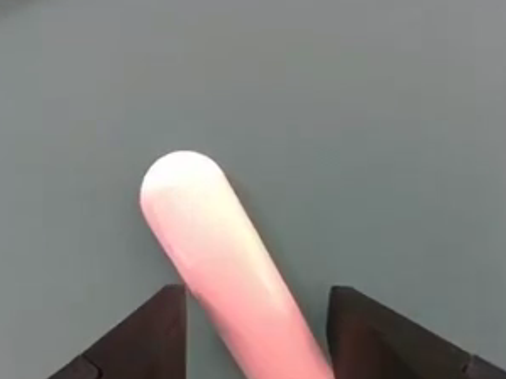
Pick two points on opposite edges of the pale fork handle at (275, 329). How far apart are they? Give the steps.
Actual size ≈ 1.6 cm
Opposite edges: (232, 355), (302, 314)
Size in pixels = √((302 − 232)² + (355 − 314)²) = 81 px
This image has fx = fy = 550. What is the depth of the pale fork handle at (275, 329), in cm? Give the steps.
Depth = focal length × actual size ÷ size in pixels = 550 × 1.6 ÷ 81 = 10.9 cm
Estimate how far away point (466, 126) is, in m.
0.10
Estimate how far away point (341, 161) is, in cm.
10.2
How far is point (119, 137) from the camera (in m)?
0.11
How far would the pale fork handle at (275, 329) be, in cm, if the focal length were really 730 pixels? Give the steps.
Depth = focal length × actual size ÷ size in pixels = 730 × 1.6 ÷ 81 = 14.4 cm
